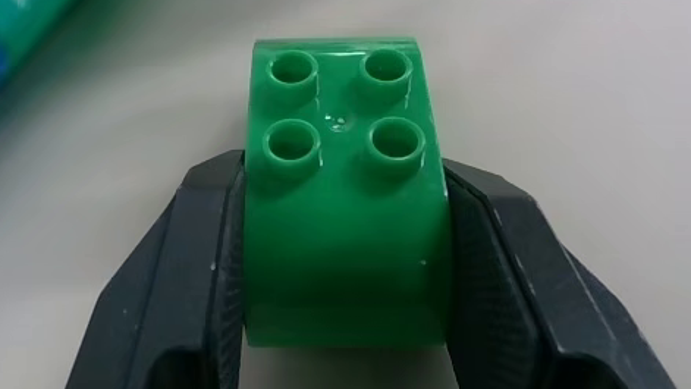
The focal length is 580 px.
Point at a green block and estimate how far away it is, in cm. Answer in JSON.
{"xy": [346, 210], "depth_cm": 8.7}
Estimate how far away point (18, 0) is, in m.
0.132
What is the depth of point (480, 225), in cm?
7.5
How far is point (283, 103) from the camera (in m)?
0.101
